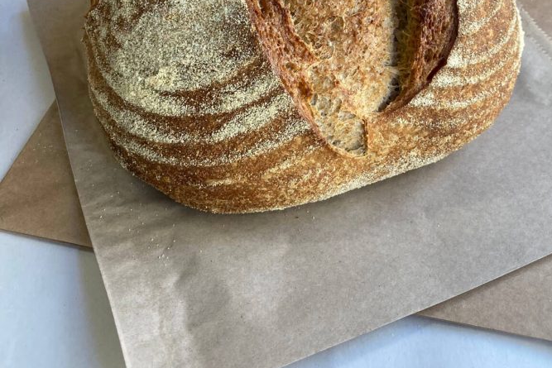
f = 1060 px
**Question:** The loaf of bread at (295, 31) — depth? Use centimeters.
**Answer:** Roughly 53.1 cm from the viewpoint.

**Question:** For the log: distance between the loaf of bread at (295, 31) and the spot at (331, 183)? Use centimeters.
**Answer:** They're about 8.0 cm apart.

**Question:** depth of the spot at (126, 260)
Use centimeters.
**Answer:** I'd say 53.8 cm.

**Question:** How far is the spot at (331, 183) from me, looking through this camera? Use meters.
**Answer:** Looks like 0.543 m.

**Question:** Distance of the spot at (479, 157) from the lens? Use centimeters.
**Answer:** That's 59.8 cm.

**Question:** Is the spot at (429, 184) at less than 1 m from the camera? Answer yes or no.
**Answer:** yes

